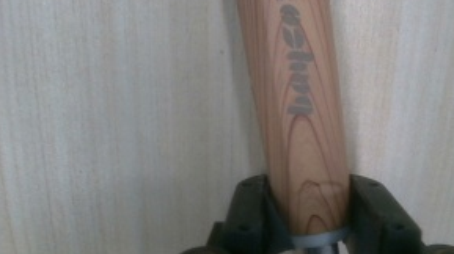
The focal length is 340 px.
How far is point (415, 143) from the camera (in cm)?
11.3
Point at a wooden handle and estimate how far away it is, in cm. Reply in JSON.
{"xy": [285, 18], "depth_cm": 7.3}
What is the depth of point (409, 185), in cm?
11.8
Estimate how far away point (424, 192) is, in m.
0.119
